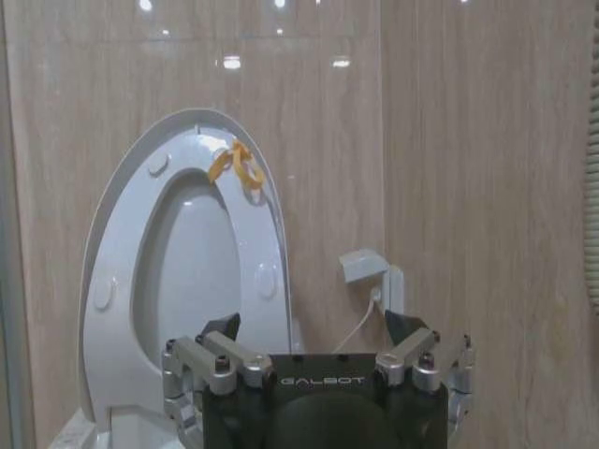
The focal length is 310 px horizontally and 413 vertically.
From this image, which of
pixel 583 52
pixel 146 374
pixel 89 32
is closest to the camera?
pixel 583 52

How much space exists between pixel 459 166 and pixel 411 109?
22.1cm

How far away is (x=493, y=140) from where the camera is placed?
0.43 m

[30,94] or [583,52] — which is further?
[30,94]

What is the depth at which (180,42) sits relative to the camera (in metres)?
0.85

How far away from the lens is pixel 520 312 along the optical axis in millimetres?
386

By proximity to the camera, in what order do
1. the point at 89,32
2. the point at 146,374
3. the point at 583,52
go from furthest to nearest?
the point at 89,32 > the point at 146,374 > the point at 583,52

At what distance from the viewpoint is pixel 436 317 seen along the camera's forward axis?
2.007ft

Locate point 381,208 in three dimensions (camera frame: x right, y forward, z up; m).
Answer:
(0.244, 0.928, 0.045)

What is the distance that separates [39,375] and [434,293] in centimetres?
109.6

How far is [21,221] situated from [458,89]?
1159mm

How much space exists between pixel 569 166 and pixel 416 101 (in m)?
0.40

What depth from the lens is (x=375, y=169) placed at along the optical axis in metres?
0.92

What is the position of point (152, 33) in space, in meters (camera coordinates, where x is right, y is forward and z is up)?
(-0.416, 0.840, 0.406)

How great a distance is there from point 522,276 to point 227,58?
801 millimetres

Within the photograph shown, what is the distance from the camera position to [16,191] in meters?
0.87

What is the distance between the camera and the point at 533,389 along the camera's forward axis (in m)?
0.37

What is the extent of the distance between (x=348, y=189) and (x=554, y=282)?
2.027 feet

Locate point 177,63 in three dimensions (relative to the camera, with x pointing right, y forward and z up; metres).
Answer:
(-0.351, 0.854, 0.349)

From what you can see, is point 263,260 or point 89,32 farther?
point 89,32

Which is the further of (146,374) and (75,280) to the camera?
(75,280)

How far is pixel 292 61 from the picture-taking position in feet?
2.89

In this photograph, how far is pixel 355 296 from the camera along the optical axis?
36.76 inches
